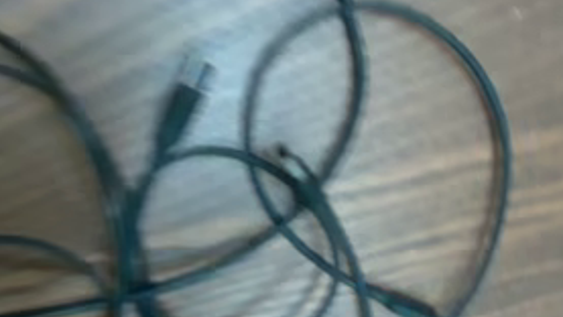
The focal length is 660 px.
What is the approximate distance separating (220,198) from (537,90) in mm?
160

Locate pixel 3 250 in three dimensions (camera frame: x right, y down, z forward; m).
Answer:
(-0.125, 0.041, 0.283)

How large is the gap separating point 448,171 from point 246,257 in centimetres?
10.4

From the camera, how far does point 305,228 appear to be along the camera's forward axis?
1.022ft

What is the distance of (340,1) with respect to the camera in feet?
1.012

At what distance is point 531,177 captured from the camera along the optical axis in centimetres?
33.4

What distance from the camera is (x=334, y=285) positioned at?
316mm

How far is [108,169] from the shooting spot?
0.953 feet

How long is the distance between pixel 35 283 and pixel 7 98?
0.083 m

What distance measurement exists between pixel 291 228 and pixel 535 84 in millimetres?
135

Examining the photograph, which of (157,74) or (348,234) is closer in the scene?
(157,74)

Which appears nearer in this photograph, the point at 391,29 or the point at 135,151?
the point at 135,151

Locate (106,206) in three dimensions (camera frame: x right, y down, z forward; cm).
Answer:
(-7.9, 2.2, 29.2)

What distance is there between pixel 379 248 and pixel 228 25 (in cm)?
12.6

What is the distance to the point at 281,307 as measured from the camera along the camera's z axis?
31.2 cm

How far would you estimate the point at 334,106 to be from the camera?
31.1cm

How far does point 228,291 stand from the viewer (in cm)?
30.6

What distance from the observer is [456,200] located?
327mm

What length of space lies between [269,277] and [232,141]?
6.6 cm

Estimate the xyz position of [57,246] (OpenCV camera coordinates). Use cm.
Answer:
(-10.1, 4.0, 28.8)

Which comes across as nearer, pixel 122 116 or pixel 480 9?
pixel 122 116
